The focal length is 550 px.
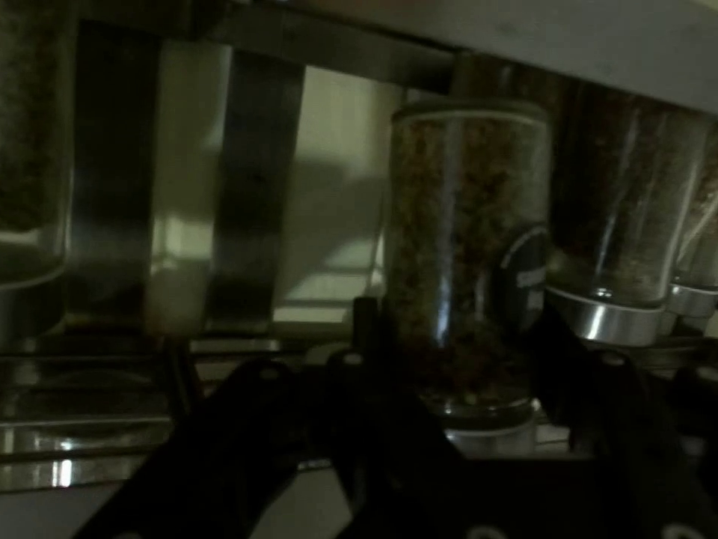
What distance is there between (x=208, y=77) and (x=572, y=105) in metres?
0.122

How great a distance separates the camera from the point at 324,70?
0.639ft

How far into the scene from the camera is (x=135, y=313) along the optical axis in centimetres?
19.6

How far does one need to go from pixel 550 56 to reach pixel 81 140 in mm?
140

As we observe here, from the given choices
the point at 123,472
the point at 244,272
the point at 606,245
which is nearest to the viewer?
the point at 123,472

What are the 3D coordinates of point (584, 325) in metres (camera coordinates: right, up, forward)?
(0.078, -0.019, 0.192)

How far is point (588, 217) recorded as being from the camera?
188 mm

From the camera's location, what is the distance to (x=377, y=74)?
0.196 m

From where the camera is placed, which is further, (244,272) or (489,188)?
(244,272)

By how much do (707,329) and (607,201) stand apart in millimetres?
201

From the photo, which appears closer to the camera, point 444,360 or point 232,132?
point 444,360

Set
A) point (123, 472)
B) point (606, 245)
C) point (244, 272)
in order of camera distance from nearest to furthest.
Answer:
point (123, 472), point (606, 245), point (244, 272)

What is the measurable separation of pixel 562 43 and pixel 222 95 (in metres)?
0.108

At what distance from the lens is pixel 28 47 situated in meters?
0.105

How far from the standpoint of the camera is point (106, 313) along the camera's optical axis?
19.3 cm

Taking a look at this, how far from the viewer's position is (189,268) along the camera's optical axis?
0.198 m

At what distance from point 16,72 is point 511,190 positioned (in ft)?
0.358

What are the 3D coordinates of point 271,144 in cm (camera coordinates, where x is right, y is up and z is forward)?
(-3.1, 4.5, 19.6)

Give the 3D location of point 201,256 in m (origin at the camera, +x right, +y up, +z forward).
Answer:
(-0.057, 0.005, 0.199)

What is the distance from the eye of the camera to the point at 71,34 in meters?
0.116

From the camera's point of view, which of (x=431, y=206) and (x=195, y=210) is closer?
(x=431, y=206)

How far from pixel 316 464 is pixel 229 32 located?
132 mm

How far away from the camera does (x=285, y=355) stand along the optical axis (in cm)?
21.3
